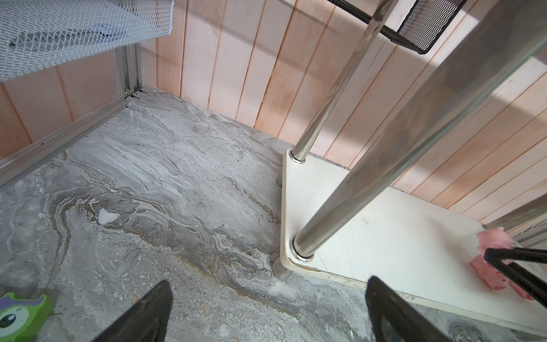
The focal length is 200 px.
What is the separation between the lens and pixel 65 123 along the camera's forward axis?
11.17 inches

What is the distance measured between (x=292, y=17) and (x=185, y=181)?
0.334m

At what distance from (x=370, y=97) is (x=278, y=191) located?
0.937ft

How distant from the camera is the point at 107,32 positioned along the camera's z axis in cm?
22.4

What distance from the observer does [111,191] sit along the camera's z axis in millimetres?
246

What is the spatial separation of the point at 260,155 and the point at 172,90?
0.832ft

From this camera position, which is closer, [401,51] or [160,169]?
[160,169]

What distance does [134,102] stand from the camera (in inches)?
14.80

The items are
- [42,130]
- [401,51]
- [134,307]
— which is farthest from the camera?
[401,51]

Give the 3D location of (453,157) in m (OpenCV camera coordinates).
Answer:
(0.453, -0.030, 0.500)

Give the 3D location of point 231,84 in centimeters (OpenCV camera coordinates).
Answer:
(-9.5, -17.9, 43.8)

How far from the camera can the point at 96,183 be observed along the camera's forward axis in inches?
9.66

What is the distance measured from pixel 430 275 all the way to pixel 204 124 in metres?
0.446

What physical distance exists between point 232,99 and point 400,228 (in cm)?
40.7

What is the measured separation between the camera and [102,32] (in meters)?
0.221

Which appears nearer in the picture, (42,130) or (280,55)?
(42,130)

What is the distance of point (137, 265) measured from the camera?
20.3cm

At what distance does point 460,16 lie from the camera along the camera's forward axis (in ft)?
1.157

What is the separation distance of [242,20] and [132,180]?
32.8 cm

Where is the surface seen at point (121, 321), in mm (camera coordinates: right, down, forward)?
(-54, 50, 67)

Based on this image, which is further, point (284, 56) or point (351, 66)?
point (284, 56)

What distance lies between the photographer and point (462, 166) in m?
0.512

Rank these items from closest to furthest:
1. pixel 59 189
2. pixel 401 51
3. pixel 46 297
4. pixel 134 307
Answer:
pixel 134 307 → pixel 46 297 → pixel 59 189 → pixel 401 51
